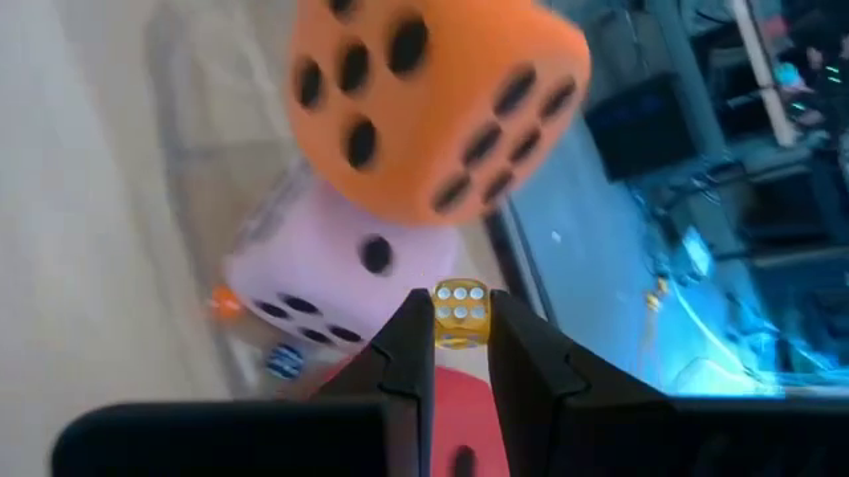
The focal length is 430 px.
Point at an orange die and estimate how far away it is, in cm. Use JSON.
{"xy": [434, 88], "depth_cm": 11.9}
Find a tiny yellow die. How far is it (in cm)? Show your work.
Location: (460, 296)
Edge pixels: (461, 278), (461, 347)
Apparent size = 347 − 278 = 69 px
Actual size ≈ 1.7 cm
Distance from the camera = focal length × actual size / apparent size = 430 × 1.7 / 69 = 10.6 cm
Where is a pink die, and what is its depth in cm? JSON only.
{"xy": [325, 266], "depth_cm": 16.9}
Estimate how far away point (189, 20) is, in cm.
23.3
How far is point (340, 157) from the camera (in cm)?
15.0
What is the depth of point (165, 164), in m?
0.21
